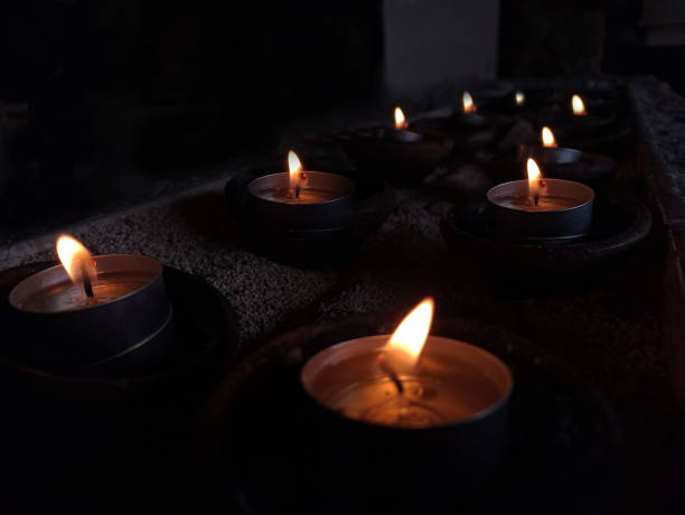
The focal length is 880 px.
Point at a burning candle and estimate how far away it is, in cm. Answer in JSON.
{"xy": [409, 378], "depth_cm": 19.3}
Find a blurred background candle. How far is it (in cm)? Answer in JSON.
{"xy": [541, 207], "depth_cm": 29.6}
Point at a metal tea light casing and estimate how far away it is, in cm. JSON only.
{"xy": [422, 445], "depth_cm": 16.1}
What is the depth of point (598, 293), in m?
0.29
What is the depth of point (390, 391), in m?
0.19
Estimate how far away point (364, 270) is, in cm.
33.2
